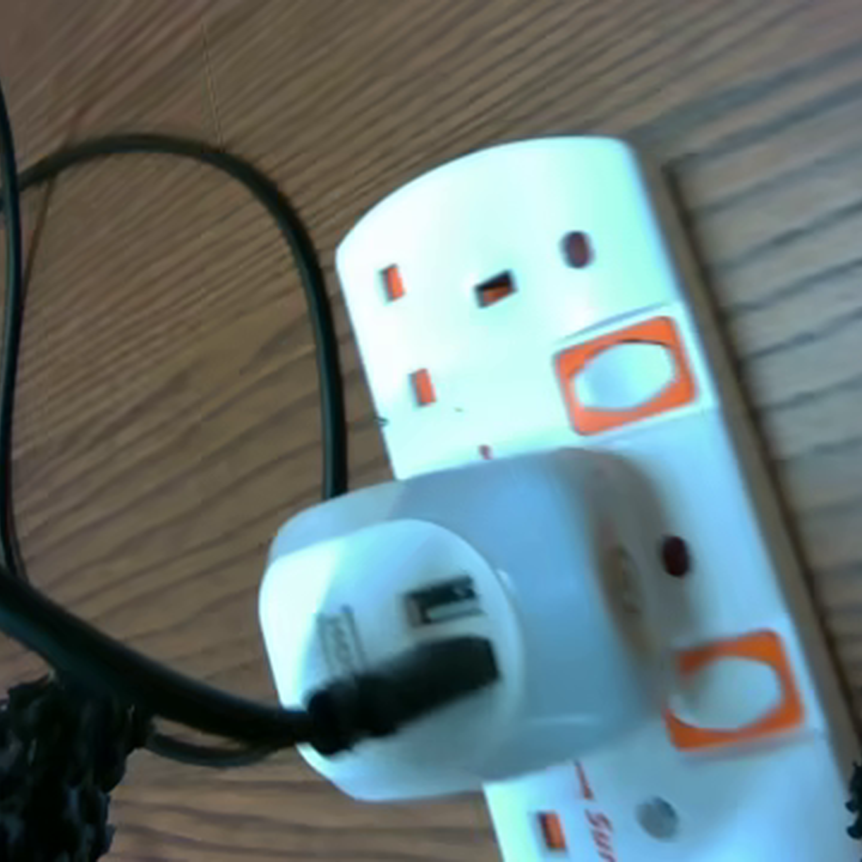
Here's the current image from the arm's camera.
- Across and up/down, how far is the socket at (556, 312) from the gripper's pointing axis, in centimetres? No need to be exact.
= right by 1; up by 3
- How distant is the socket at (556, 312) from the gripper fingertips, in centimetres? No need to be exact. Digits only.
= 7
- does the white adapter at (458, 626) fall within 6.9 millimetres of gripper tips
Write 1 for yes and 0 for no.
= 0
